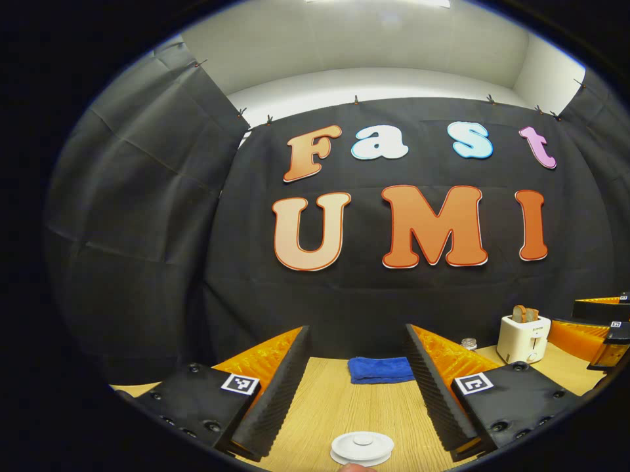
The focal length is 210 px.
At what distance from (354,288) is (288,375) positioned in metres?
0.60

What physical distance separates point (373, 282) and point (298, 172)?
1.985 feet

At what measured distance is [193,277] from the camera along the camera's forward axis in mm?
741

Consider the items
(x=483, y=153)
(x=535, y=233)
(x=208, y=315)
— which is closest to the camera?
(x=535, y=233)

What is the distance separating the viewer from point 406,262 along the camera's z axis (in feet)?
2.00

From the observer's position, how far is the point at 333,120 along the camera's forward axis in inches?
36.15

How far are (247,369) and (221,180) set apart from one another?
3.463 feet

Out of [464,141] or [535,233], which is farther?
[464,141]

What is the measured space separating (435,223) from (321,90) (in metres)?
1.31

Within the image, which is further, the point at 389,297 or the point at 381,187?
the point at 381,187

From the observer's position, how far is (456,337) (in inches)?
19.79

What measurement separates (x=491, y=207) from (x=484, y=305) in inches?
15.54

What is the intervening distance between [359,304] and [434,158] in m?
0.68

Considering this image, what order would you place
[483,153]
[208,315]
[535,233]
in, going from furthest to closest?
[208,315]
[483,153]
[535,233]

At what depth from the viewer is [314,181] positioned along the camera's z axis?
838mm

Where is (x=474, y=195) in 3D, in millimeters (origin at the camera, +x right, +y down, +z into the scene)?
(545, -169, 564)

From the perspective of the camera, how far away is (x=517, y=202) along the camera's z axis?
483 millimetres

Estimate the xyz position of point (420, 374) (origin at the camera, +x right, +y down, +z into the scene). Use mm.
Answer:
(52, 86, 78)

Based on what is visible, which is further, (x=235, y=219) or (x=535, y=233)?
(x=235, y=219)

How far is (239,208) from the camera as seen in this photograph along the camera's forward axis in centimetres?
91.2

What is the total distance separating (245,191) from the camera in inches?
36.87

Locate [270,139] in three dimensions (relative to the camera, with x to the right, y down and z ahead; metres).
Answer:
(-0.268, -0.584, 1.018)

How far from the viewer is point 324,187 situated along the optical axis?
81.1cm
